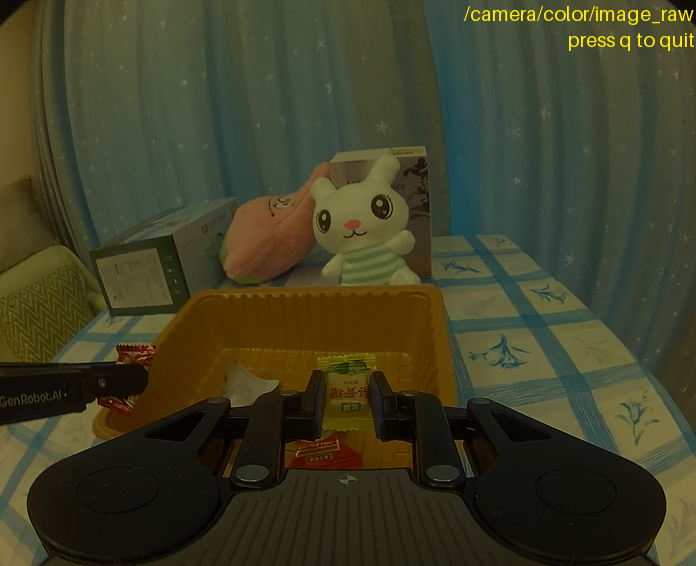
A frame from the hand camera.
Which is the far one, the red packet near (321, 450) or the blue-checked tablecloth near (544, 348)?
blue-checked tablecloth

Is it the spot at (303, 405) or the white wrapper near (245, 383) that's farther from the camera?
white wrapper near (245, 383)

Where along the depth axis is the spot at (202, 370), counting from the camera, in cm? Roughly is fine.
33

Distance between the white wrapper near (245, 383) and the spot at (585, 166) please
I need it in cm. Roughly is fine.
70

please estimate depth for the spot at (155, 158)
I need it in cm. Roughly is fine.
79

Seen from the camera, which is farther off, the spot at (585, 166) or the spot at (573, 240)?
spot at (573, 240)

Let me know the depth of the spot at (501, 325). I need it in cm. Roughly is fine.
36

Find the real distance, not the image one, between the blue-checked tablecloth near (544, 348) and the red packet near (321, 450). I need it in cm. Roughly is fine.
26

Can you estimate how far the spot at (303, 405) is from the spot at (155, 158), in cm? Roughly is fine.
101

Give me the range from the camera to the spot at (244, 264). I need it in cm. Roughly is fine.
45

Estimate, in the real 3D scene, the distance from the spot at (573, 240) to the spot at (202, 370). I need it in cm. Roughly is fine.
72

